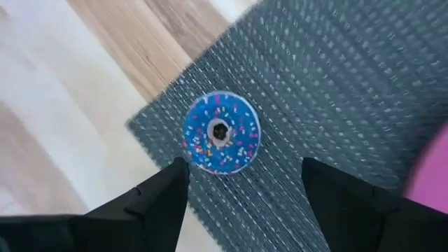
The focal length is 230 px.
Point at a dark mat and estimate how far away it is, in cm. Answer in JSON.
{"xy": [336, 83], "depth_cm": 13.9}
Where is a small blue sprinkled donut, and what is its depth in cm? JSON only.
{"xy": [222, 140], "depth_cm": 13.7}
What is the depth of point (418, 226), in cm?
5.1
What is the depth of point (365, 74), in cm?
13.7
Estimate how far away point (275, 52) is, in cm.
14.4
